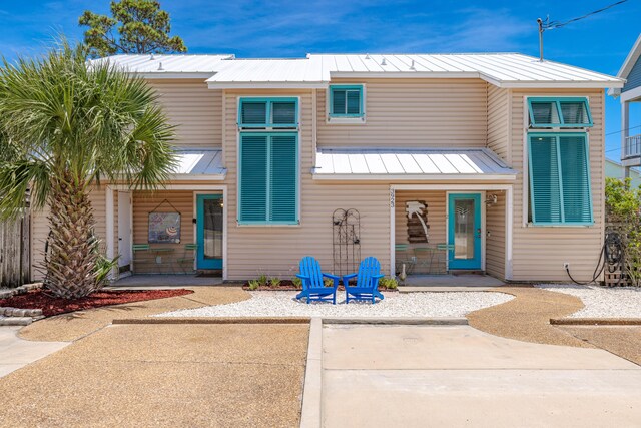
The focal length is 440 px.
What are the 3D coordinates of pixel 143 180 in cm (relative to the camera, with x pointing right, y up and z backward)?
(-383, 72, -960)

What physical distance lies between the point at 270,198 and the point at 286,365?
19.4 ft

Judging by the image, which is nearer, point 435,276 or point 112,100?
point 112,100

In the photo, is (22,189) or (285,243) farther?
(285,243)

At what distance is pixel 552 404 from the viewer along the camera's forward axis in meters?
4.19

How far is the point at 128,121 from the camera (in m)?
7.77

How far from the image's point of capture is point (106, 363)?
515 cm

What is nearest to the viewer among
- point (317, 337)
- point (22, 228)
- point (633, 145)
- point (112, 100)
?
point (317, 337)

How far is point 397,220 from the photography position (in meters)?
12.3

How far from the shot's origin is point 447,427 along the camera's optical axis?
148 inches

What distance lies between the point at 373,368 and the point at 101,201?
8.52m

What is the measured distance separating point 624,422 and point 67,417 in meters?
4.82

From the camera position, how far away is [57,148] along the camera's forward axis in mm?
7621

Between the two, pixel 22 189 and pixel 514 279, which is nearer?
pixel 22 189

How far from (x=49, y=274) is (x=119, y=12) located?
22.8 metres

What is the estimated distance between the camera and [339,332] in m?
6.70

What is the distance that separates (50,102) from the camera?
23.4 ft

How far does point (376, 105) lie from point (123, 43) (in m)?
20.4

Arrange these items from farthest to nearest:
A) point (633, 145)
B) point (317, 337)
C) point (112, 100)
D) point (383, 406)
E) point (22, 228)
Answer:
1. point (633, 145)
2. point (22, 228)
3. point (112, 100)
4. point (317, 337)
5. point (383, 406)

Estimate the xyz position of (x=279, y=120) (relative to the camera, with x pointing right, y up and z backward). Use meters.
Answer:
(-0.98, 2.25, -10.68)

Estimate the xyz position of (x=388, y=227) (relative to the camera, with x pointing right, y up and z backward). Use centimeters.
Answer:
(164, -32, -1077)

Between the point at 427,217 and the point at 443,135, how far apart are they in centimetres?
226

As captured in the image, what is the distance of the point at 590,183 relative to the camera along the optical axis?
1058 centimetres
